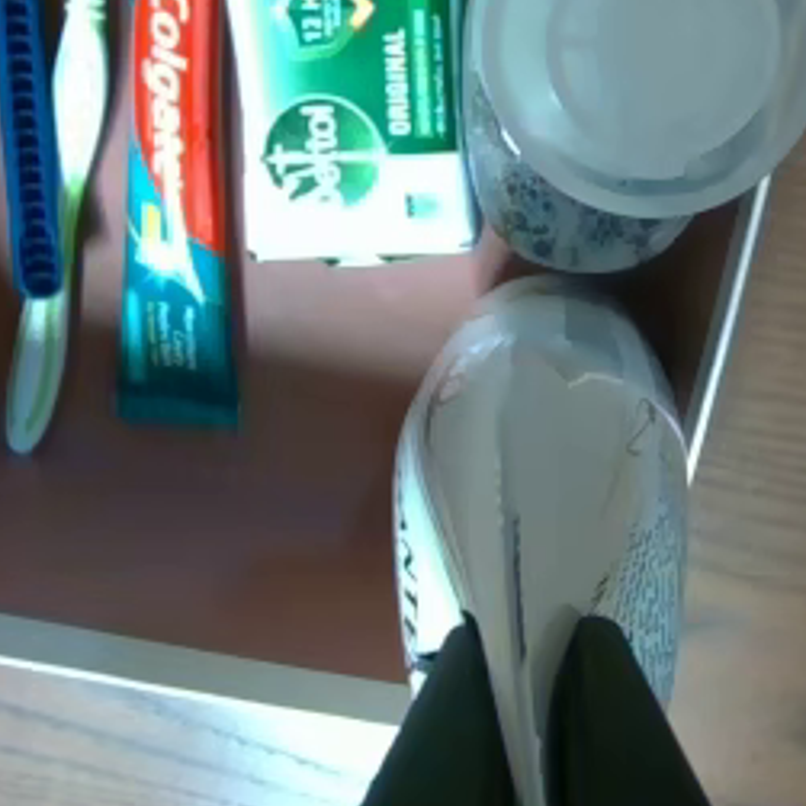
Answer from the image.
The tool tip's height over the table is 19 centimeters.
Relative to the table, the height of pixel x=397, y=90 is 3 centimeters.
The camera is 27 centimeters above the table.
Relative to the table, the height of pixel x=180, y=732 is 0 centimeters.
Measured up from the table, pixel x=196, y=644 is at 8 centimeters.
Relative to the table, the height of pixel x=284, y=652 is 8 centimeters.
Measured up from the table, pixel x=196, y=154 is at 2 centimeters.
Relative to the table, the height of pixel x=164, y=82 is 2 centimeters.
